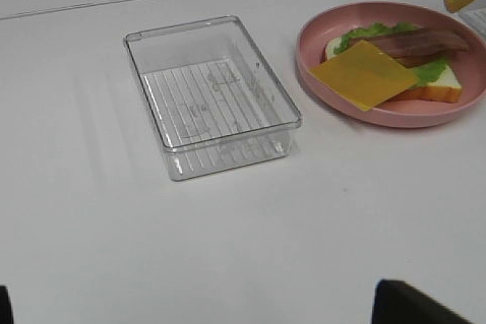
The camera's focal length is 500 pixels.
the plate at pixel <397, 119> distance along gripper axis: 39 centimetres.
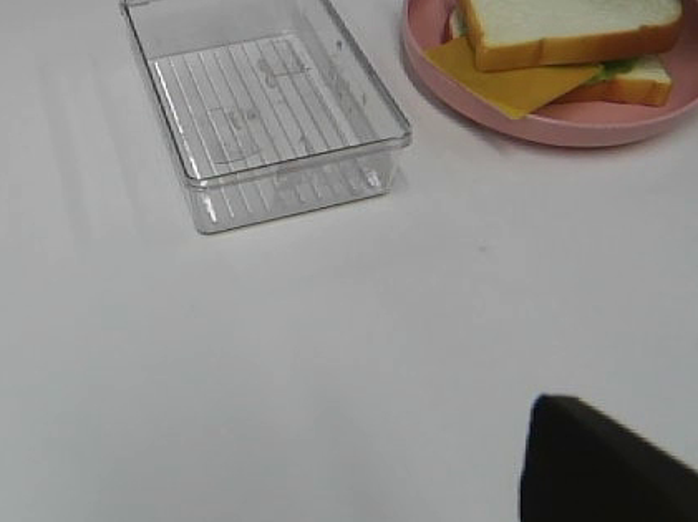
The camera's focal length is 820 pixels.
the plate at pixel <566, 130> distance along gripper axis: 38 centimetres.
